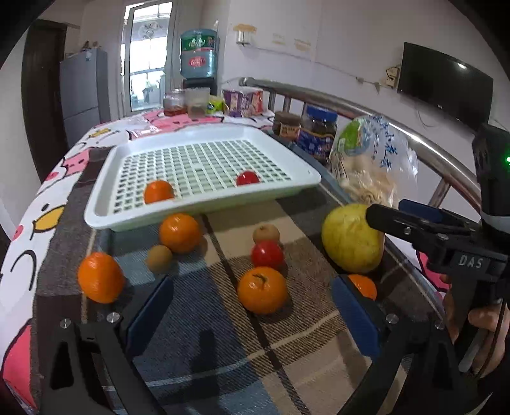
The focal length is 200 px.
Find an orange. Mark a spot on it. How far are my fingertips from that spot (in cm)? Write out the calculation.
Where the fingertips would meet: at (251, 270), depth ≈ 13.1 cm
Orange: at (179, 231), depth ≈ 17.1 cm
Forward = object depth - fingertip depth = 17.1 - 13.1 = 4.0 cm
Right of the fingertips ≈ -6.6 cm
Down from the fingertips ≈ -2.4 cm
Total distance = sqrt(forward^2 + right^2 + down^2) = sqrt(4.0^2 + (-6.6)^2 + (-2.4)^2) = 8.1 cm
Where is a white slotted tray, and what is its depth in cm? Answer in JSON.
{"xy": [200, 160], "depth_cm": 31.6}
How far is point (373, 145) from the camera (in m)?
0.247
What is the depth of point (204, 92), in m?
0.548
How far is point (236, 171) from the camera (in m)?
0.297
